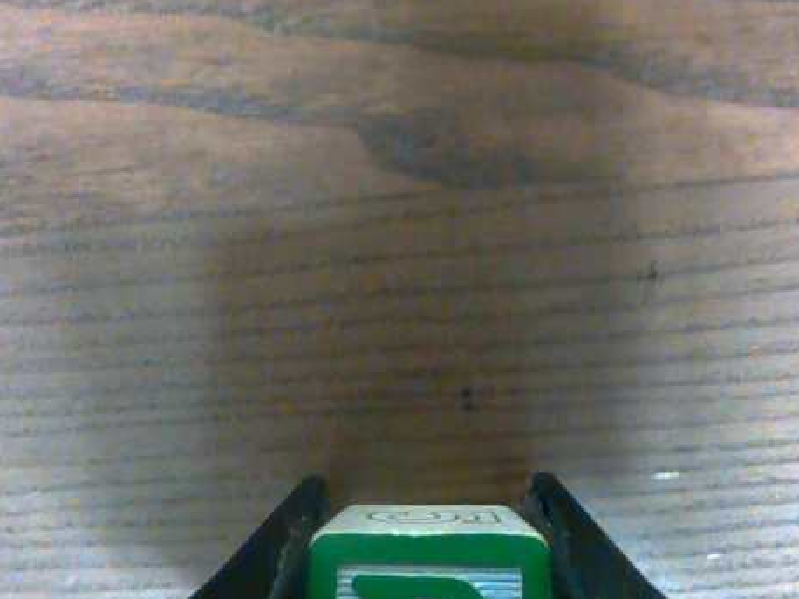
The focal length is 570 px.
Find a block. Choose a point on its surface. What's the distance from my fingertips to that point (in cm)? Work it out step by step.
Where the fingertips would meet: at (412, 510), depth ≈ 9.5 cm
Block: at (410, 563), depth ≈ 7.0 cm
Forward = object depth − fingertip depth = 7.0 − 9.5 = -2.5 cm
Right of the fingertips ≈ 0.0 cm
Down from the fingertips ≈ -0.2 cm
Straight-line distance = √(forward² + right² + down²) = √((-2.5)² + 0.0² + (-0.2)²) = 2.5 cm
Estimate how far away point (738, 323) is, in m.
0.10
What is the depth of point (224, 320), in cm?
9.6
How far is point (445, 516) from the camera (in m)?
0.08
